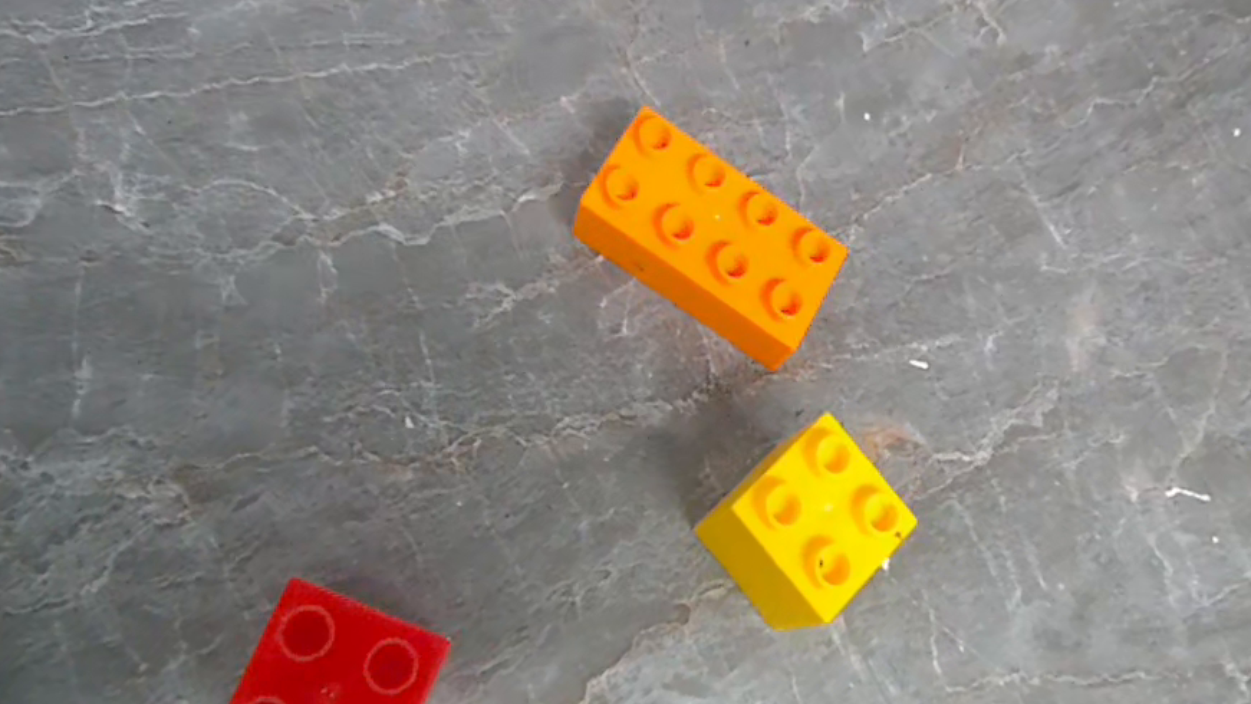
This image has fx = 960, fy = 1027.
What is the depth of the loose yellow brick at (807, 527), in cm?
19.8
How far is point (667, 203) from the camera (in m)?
0.238
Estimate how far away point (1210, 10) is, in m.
0.336
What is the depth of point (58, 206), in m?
0.216
